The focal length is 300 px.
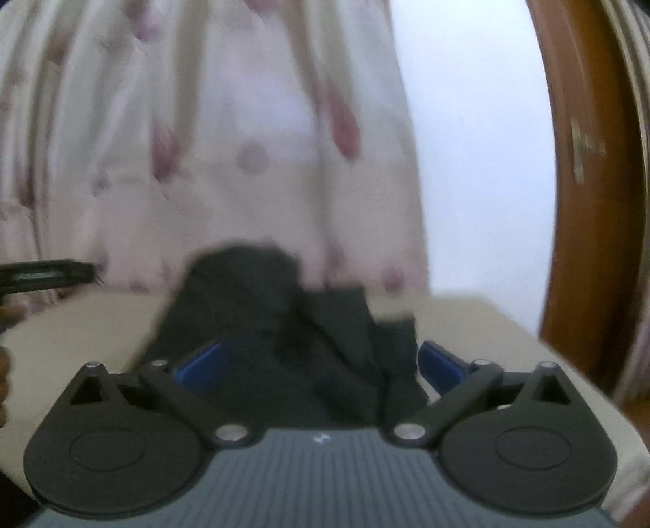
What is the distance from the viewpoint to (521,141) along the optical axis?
0.599 meters

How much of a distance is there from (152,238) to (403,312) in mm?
591

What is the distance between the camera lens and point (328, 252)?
66.6cm

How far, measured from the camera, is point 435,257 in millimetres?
682

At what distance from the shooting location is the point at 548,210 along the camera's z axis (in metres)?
0.637

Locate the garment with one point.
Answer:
(284,325)

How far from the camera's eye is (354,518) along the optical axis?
0.118ft

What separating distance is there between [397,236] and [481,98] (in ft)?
1.352

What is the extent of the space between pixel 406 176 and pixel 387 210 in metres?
0.087

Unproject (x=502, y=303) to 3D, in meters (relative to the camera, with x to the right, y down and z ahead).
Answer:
(0.477, 0.091, 0.702)

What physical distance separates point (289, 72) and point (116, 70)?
1.648 feet

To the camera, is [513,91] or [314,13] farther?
[513,91]

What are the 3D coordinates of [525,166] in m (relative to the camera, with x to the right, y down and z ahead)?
(0.512, -0.257, 0.615)

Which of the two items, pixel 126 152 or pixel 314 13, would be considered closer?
pixel 314 13

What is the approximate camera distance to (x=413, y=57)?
1.844ft

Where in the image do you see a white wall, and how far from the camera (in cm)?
[479, 142], 60.9 cm

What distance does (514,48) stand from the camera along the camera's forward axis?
524 millimetres

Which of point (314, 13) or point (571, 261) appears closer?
point (314, 13)

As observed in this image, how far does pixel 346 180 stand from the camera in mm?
604
